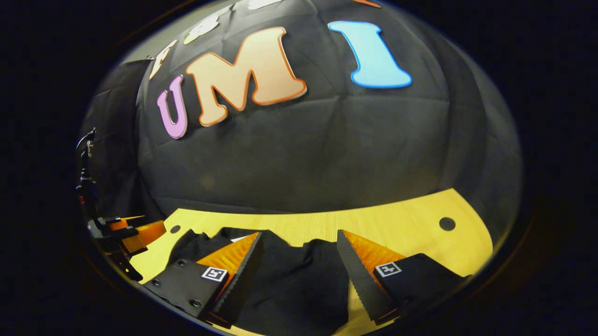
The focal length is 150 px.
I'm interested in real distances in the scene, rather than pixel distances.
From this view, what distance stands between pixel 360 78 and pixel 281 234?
474 mm

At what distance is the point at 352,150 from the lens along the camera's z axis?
0.356 m

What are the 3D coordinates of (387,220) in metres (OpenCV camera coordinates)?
(0.233, 0.106, 0.325)

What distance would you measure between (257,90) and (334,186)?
0.360m

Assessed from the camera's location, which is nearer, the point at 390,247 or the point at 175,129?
the point at 390,247

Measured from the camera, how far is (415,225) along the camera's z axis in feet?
0.911

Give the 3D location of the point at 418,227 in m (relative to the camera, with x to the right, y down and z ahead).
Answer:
(0.299, 0.124, 0.266)

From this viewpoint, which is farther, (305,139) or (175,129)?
(175,129)

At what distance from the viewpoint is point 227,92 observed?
0.332 meters

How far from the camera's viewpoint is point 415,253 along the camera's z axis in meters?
0.210

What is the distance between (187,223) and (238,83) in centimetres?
54.7

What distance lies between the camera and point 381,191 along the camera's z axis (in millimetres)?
388

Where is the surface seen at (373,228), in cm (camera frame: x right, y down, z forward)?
(18.5, 12.3, 31.5)

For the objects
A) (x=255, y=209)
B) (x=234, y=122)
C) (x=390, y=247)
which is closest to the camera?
(x=390, y=247)

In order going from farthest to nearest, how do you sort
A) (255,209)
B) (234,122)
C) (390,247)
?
(255,209) > (234,122) > (390,247)

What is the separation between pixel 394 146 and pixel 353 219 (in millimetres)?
237

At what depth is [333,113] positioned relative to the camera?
32.2cm

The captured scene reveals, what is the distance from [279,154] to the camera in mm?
404

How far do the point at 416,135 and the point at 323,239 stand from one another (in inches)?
15.01

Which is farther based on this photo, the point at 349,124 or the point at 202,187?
the point at 202,187

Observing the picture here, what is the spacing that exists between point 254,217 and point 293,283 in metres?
0.285

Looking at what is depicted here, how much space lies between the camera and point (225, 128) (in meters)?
0.394

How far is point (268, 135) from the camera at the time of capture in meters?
0.383
